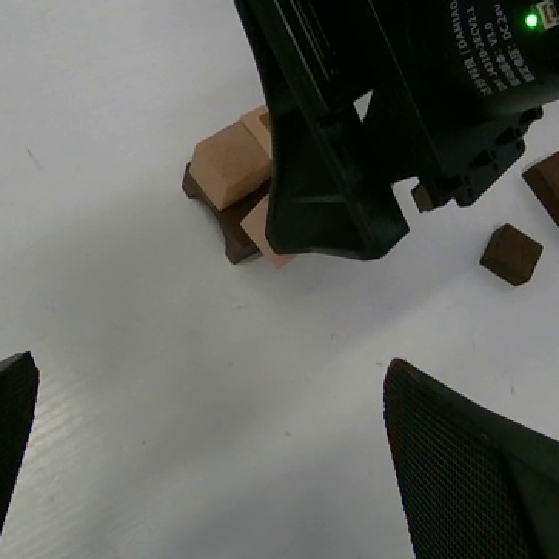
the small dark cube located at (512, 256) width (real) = 0.033 meters.
